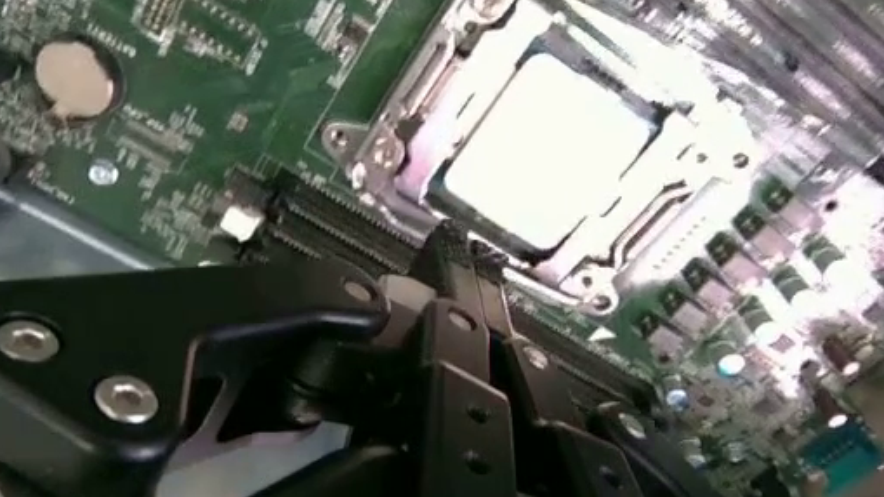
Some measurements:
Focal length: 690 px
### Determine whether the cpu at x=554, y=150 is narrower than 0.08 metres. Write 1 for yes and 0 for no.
1

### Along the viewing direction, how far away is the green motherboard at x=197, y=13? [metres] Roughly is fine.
roughly 0.17 metres

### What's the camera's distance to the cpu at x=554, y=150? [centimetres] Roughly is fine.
roughly 18 centimetres

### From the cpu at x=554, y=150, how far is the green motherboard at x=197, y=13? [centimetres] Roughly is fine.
roughly 10 centimetres

